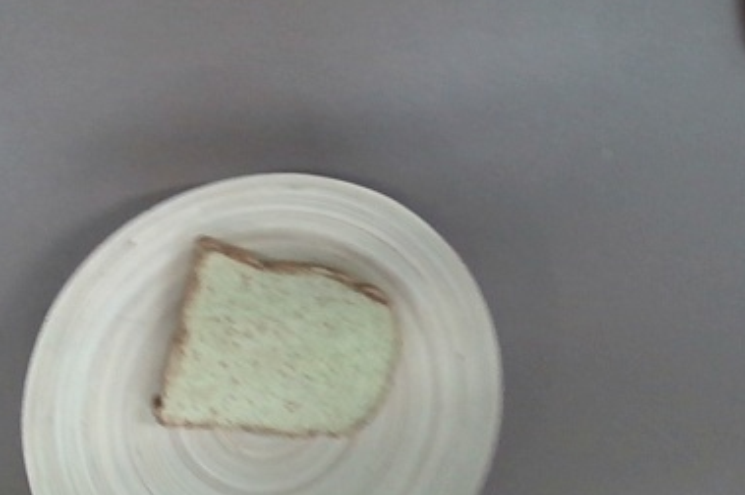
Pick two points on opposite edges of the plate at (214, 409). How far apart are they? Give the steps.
Actual span ≈ 30.2 cm
Opposite edges: (24, 409), (500, 409)
Span in the image = 500 − 24 = 476 px
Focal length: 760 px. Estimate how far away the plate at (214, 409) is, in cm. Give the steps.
Distance from the camera = focal length × actual span ÷ span in the image = 760 × 30.2 ÷ 476 = 48.2 cm
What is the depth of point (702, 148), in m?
0.564
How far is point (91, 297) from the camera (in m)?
0.438
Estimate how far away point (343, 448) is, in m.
0.507
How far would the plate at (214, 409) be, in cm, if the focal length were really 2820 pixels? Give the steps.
Distance from the camera = focal length × actual span ÷ span in the image = 2820 × 30.2 ÷ 476 = 178.9 cm
